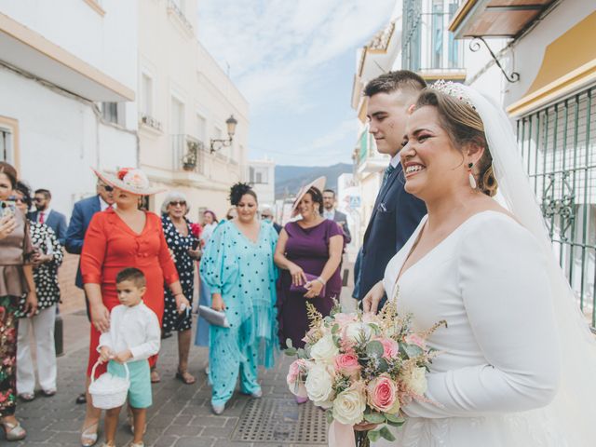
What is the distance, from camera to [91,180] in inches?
332

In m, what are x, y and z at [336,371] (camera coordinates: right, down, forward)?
(0.12, 0.46, 1.31)

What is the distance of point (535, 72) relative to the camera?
4391 mm

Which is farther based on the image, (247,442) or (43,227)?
(43,227)

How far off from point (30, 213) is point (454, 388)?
194 inches

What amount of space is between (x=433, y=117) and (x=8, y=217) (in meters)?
3.07

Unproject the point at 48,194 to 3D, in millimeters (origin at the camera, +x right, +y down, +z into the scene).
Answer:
(-3332, -392, 5602)

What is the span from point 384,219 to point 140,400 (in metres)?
2.34

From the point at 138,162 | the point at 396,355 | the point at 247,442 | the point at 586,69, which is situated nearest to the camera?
the point at 396,355

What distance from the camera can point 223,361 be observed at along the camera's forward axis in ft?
13.5

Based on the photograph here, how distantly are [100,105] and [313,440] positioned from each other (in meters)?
8.29

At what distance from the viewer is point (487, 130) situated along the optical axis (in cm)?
144

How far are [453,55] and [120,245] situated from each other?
826 cm

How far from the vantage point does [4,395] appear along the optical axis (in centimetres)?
336

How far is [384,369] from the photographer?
1.27 m

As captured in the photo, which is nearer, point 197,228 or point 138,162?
point 197,228

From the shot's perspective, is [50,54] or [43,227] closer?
[43,227]

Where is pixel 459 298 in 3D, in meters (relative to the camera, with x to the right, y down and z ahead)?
(0.51, 0.23, 1.31)

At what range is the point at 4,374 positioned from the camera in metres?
3.36

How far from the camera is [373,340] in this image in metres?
1.30

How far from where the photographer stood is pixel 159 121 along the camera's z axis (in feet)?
42.0

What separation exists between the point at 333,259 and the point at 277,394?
62.5 inches

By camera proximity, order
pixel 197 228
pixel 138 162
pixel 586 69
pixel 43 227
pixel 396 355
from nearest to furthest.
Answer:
pixel 396 355 < pixel 586 69 < pixel 43 227 < pixel 197 228 < pixel 138 162
